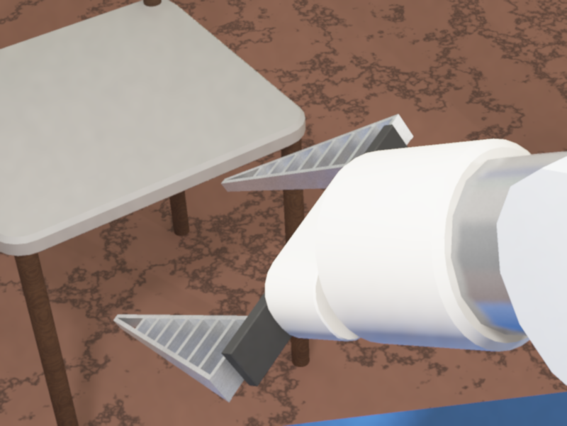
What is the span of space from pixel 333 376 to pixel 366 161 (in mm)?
1381

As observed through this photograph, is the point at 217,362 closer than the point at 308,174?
Yes

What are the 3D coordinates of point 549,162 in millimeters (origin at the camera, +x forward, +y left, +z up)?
(370, -85, 16)

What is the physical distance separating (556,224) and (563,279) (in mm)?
18

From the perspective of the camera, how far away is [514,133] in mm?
2240

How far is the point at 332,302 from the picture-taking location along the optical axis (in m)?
0.423

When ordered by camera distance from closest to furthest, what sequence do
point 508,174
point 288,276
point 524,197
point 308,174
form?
point 524,197
point 508,174
point 288,276
point 308,174

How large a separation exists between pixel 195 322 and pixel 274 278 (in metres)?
0.055

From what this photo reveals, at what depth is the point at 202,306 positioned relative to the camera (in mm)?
1911

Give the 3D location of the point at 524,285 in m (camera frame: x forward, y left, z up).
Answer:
(0.358, -0.074, -0.022)

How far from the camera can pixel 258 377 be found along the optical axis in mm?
443

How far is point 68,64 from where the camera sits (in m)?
1.637

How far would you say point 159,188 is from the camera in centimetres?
142.4

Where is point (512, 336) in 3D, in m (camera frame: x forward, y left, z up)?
(0.401, -0.079, -0.043)

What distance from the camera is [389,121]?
1.674ft

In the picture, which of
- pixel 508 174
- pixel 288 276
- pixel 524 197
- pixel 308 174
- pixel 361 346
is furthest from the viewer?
pixel 361 346

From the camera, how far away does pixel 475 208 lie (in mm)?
377

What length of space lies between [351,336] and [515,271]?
9.5 cm

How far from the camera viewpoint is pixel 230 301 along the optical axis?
191.7cm

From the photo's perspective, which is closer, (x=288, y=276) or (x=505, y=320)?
(x=505, y=320)

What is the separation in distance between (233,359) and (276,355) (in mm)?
20

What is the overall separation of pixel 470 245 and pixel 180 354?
145mm
